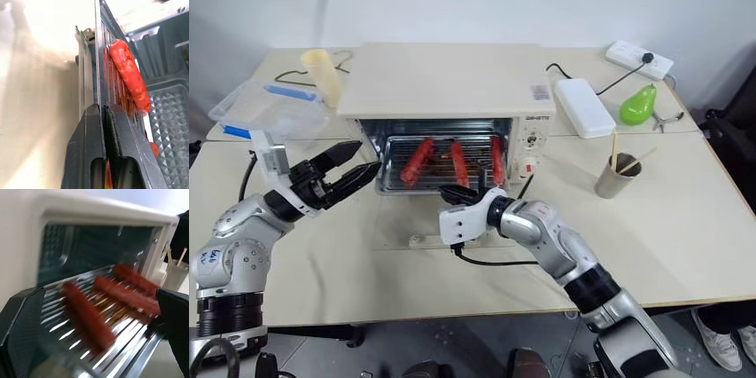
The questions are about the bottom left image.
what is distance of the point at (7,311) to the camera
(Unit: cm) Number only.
7

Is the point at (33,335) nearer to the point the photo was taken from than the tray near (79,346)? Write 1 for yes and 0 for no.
1

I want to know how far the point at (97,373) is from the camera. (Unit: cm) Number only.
16

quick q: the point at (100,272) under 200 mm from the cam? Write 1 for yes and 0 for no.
0

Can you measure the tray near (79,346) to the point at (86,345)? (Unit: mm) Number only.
7

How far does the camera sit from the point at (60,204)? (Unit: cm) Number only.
11

